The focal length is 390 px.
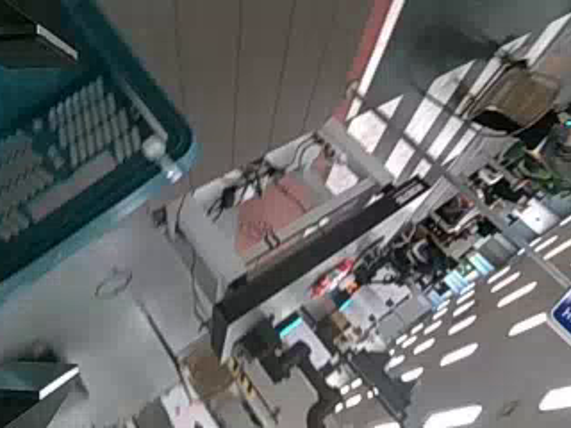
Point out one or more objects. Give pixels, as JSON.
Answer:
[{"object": "crate", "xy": [59, 152]}]

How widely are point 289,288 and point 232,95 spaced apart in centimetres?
109.0

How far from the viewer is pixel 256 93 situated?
1.951ft

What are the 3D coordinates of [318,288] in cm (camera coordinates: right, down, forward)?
(15.4, 35.1, 183.9)

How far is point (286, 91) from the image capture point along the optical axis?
2.090 feet

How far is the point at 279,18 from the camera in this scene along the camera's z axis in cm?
51.3

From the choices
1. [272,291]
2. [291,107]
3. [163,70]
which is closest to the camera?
[163,70]

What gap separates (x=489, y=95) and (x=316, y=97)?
302.8cm

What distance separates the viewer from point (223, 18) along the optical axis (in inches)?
18.14

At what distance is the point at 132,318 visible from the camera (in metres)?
2.945

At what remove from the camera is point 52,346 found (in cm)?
247.7

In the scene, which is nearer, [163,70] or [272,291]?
[163,70]

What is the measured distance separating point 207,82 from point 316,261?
3.767 feet

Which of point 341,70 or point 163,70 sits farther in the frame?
point 341,70

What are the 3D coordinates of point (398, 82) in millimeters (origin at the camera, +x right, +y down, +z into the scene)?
(843, -982, 2931)

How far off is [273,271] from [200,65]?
3.675ft

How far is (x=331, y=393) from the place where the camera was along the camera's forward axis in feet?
5.379

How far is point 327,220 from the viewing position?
189.6 centimetres
